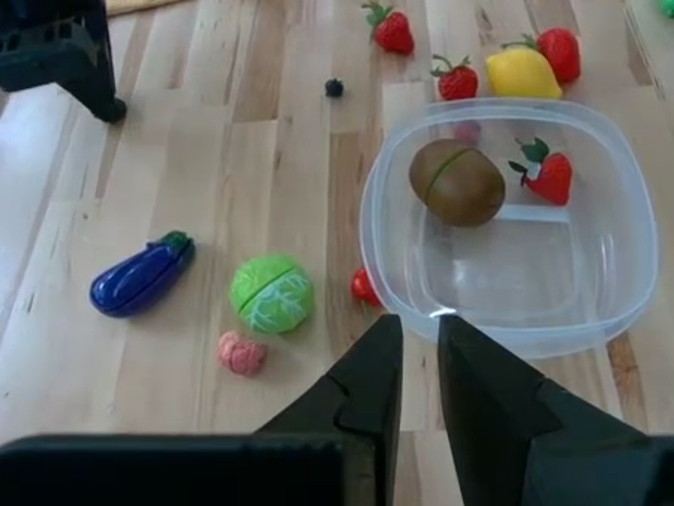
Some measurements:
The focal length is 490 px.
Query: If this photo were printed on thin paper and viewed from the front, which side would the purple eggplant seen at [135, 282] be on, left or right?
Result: Left.
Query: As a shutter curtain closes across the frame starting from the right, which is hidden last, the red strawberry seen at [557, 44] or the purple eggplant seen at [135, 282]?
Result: The purple eggplant.
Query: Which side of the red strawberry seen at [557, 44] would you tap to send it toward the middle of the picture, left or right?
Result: Right.
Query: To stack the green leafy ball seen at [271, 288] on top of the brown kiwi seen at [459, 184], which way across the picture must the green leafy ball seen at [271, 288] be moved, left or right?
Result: Right.
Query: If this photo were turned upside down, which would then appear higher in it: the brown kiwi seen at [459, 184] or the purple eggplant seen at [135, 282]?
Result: The purple eggplant.
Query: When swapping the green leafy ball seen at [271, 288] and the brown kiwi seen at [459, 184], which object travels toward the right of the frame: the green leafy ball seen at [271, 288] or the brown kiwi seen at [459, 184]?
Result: The green leafy ball.
